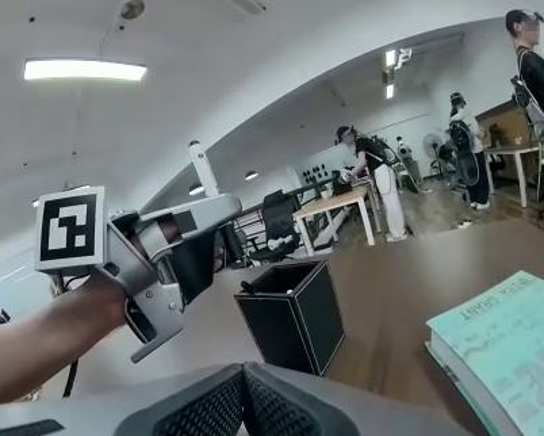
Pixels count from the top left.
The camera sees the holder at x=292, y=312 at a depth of eighteen centimetres.
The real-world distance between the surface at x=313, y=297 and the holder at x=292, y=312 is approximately three centimetres.
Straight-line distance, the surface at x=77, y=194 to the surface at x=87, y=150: four hundred ninety-three centimetres.
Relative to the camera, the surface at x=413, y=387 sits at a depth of fourteen centimetres.
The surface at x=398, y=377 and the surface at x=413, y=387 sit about two centimetres from each other.
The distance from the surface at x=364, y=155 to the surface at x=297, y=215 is one hundred seven centimetres.
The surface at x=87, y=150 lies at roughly three hundred twenty-two centimetres from the camera.
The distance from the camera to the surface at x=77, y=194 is twelve centimetres.
